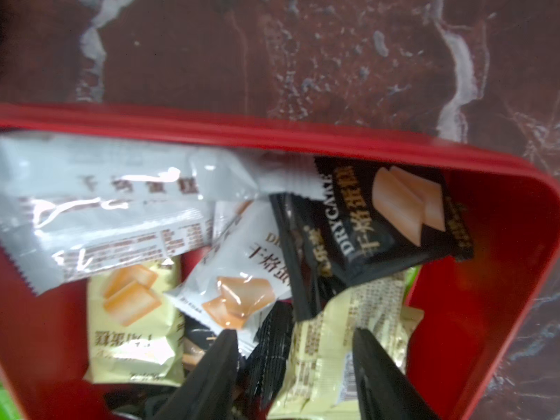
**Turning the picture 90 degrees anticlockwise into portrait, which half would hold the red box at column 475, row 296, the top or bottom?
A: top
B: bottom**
A

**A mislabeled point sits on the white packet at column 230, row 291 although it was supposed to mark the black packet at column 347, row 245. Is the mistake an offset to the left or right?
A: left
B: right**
A

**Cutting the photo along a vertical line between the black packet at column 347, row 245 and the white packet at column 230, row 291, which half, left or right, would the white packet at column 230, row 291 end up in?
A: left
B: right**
A

